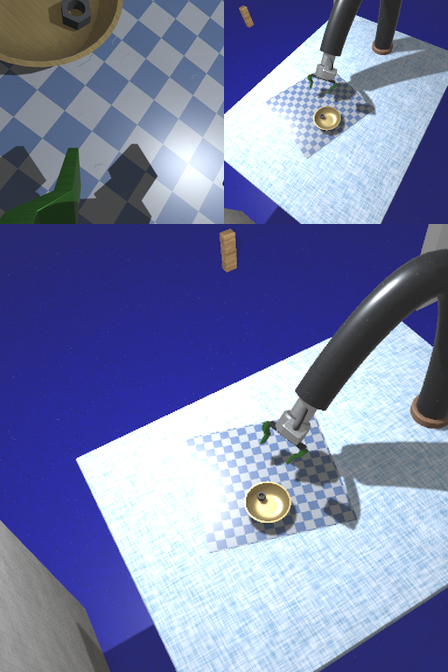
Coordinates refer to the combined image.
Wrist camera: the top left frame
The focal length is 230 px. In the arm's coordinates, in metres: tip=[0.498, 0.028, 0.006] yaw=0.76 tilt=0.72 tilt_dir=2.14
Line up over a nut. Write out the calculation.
Nut: at (78, 5)
Spot straight below the gripper: (130, 164)
Offset right in the image ≈ -0.033 m
Offset up in the image ≈ 0.092 m
Image right, in the arm's axes = (cos(yaw), sin(yaw)) = (cos(0.76), sin(0.76)) = (0.725, 0.689)
Image up, in the arm's axes = (-sin(yaw), cos(yaw)) = (-0.689, 0.725)
Move = offset right × image right + offset up × image up = -0.033 × (0.725, 0.689) + 0.092 × (-0.689, 0.725) = (-0.087, 0.044) m
Goal = tip + move = (0.498, 0.028) + (-0.087, 0.044) = (0.411, 0.072) m
Distance to move = √((-0.087)² + 0.044²) = 0.097 m
Lined up before moving (within 0.02 m)? 0.097 ≥ 0.02, so no
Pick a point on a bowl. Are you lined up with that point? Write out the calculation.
Bowl: at (33, 22)
Spot straight below the gripper: (130, 164)
Offset right in the image ≈ -0.059 m
Offset up in the image ≈ 0.082 m
Image right, in the arm's axes = (cos(yaw), sin(yaw)) = (cos(0.76), sin(0.76)) = (0.725, 0.689)
Image up, in the arm's axes = (-sin(yaw), cos(yaw)) = (-0.689, 0.725)
Move = offset right × image right + offset up × image up = -0.059 × (0.725, 0.689) + 0.082 × (-0.689, 0.725) = (-0.099, 0.019) m
Goal = tip + move = (0.498, 0.028) + (-0.099, 0.019) = (0.399, 0.047) m
Distance to move = √((-0.099)² + 0.019²) = 0.101 m
Lined up (within 0.02 m)? 0.101 ≥ 0.02, so no
